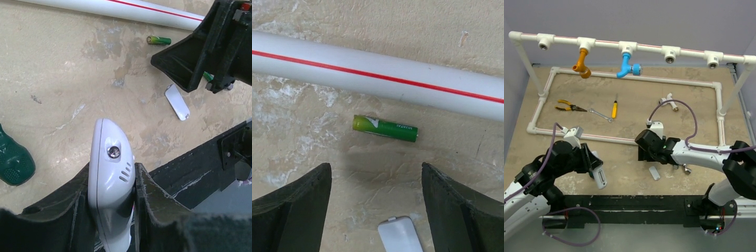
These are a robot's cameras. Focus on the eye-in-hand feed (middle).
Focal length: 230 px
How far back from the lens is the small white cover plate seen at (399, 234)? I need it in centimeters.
Looks like 17 centimeters.
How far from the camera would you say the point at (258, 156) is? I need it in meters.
0.17 meters.
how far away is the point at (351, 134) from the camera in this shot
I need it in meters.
0.16 meters or so.
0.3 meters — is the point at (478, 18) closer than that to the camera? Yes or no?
yes
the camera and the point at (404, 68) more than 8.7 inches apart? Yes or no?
no
